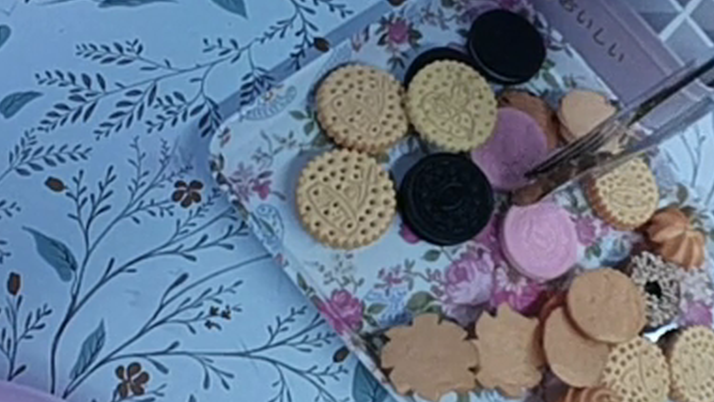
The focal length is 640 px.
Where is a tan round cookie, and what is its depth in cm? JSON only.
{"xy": [342, 192], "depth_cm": 29.5}
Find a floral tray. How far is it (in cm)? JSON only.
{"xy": [367, 290], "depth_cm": 29.1}
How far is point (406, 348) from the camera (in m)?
0.272
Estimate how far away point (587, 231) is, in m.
0.333
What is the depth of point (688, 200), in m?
0.351
